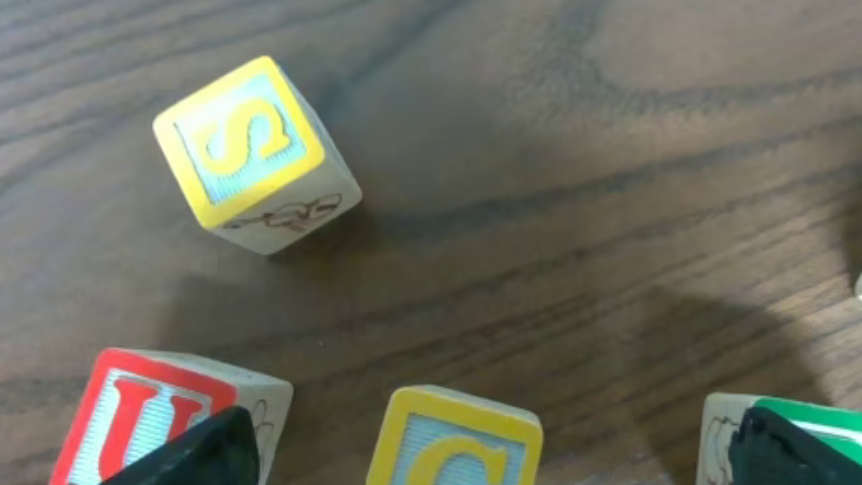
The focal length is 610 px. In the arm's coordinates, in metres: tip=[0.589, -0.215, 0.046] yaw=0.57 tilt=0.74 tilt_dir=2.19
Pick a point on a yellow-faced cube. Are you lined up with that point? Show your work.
Yellow-faced cube: pixel (450, 484)
Where the gripper would land if lowered vertically: (488, 440)
Gap right in the image ≈ -0.007 m
Gap up in the image ≈ -0.007 m
Image right, in the arm's axes = (cos(yaw), sin(yaw)) = (cos(0.57), sin(0.57)) = (0.842, 0.540)
Image up, in the arm's axes = (-sin(yaw), cos(yaw)) = (-0.540, 0.842)
Move = gap right × image right + gap up × image up = -0.007 × (0.842, 0.540) + (-0.007) × (-0.540, 0.842) = (-0.002, -0.010) m
New position = tip + move = (0.589, -0.215) + (-0.002, -0.010) = (0.587, -0.225) m
Length of the move = √((-0.002)² + (-0.010)²) = 0.010 m
Lined up (within 0.02 m)? 0.010 < 0.02, so yes
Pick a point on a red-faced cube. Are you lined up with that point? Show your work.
Red-faced cube: pixel (156, 391)
Where the gripper would land if lowered vertically: (488, 440)
Gap right in the image ≈ -0.065 m
Gap up in the image ≈ 0.008 m
Image right, in the arm's axes = (cos(yaw), sin(yaw)) = (cos(0.57), sin(0.57)) = (0.842, 0.540)
Image up, in the arm's axes = (-sin(yaw), cos(yaw)) = (-0.540, 0.842)
Move = gap right × image right + gap up × image up = -0.065 × (0.842, 0.540) + 0.008 × (-0.540, 0.842) = (-0.059, -0.028) m
New position = tip + move = (0.589, -0.215) + (-0.059, -0.028) = (0.530, -0.243) m
Length of the move = √((-0.059)² + (-0.028)²) = 0.065 m
Lined up (within 0.02 m)? 0.065 ≥ 0.02, so no
